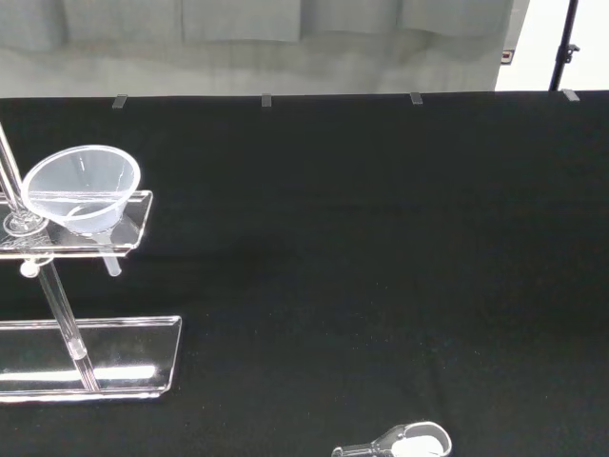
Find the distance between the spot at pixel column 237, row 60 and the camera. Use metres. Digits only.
1.351
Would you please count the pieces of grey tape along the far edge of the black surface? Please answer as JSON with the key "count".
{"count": 4}
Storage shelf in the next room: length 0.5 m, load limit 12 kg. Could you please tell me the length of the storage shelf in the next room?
It is 0.5 m.
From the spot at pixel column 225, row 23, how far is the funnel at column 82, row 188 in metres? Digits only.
0.844
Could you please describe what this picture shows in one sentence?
A translucent plastic funnel rests in a clear stand on the left of a black-covered surface, with a small clear object holding something white at the bottom edge and a grey curtain behind.
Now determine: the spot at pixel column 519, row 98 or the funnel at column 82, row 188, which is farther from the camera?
spot at pixel column 519, row 98
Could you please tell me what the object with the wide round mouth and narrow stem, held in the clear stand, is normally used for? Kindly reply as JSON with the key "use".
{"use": "guiding liquids or powders into a container with a narrow opening"}
